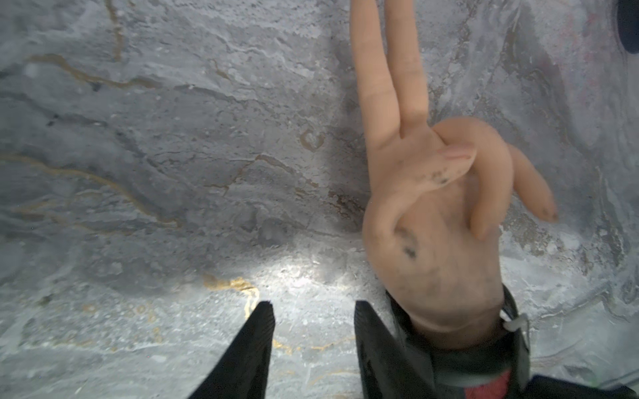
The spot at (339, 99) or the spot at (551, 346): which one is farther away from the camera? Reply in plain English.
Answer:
The spot at (551, 346), I'd say.
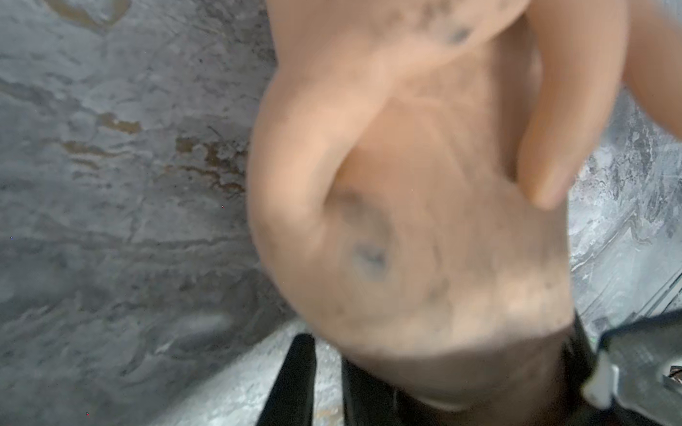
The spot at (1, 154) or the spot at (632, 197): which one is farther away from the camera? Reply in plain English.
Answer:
The spot at (632, 197), I'd say.
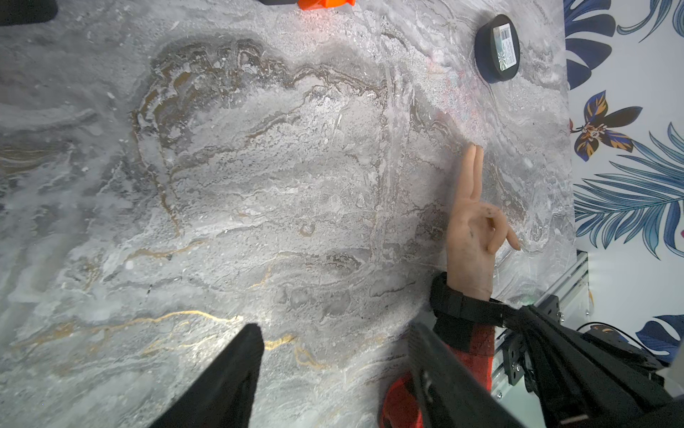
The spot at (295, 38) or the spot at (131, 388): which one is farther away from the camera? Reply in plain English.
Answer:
The spot at (295, 38), I'd say.
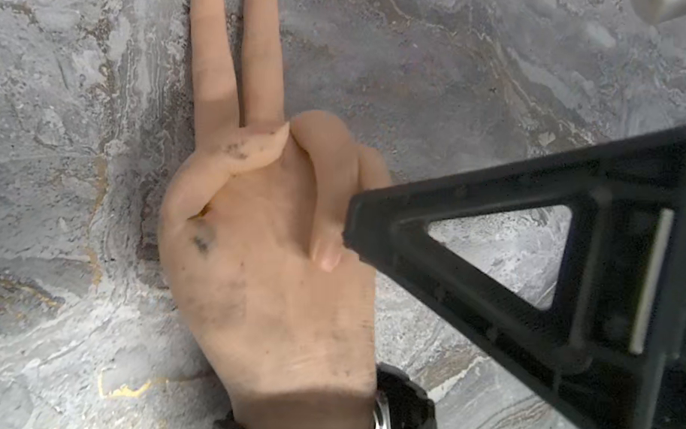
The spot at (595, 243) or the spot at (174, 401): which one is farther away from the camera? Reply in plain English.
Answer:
The spot at (174, 401), I'd say.
